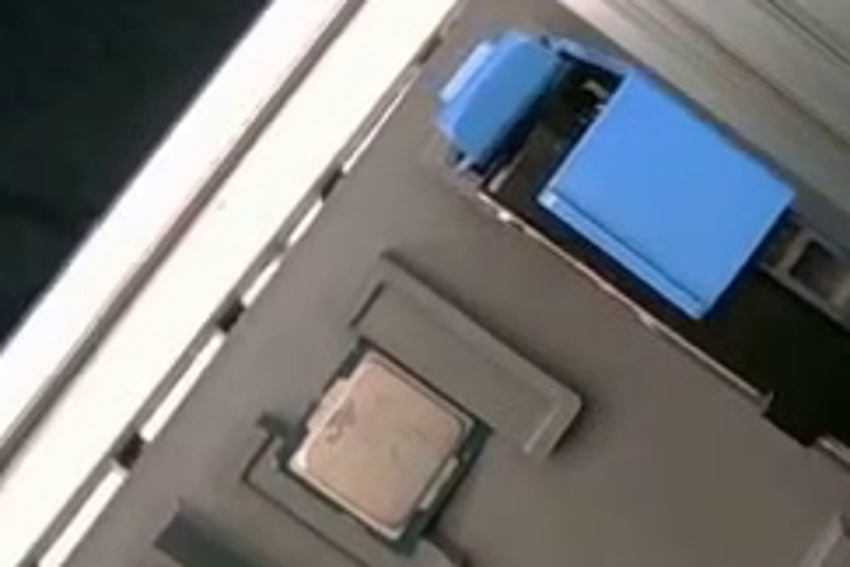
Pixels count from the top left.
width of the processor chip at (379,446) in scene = 34 millimeters
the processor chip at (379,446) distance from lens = 314 millimeters
